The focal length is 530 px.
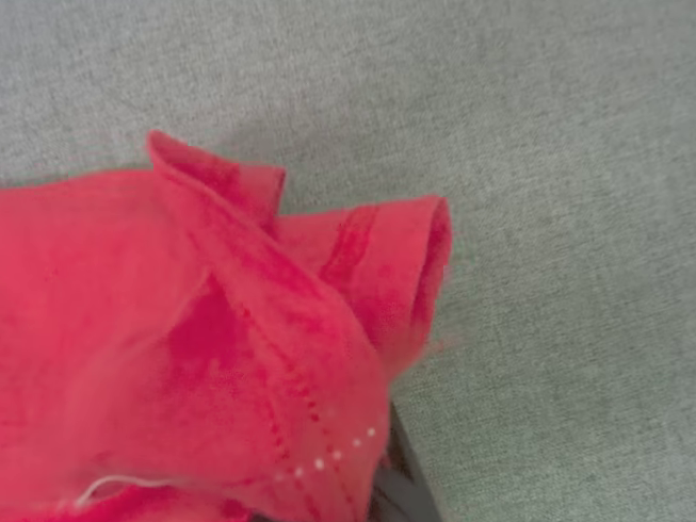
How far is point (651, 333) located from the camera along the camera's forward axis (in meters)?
0.157

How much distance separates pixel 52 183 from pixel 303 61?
0.090 m

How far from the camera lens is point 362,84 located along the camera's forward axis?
17.1 cm

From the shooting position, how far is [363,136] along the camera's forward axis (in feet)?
0.551

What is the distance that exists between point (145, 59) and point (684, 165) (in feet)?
0.567

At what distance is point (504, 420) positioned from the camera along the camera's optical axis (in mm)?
155

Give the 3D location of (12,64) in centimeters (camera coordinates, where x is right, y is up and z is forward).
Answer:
(-11.6, 6.8, 18.2)

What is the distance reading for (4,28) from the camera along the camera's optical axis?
18.5 cm

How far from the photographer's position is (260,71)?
0.174 meters

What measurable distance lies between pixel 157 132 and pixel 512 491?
153 millimetres

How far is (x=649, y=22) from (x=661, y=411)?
120 millimetres

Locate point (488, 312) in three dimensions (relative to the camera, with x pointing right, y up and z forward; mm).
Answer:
(43, -16, 159)

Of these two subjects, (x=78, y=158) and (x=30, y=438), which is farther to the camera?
(x=78, y=158)

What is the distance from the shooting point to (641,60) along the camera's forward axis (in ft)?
0.547

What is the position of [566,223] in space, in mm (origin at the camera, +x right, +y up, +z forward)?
(66, 11, 161)

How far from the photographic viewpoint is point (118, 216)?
149mm

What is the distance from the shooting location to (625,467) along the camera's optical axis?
0.505ft

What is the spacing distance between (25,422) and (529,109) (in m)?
0.173

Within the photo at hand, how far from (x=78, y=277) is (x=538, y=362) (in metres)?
0.136
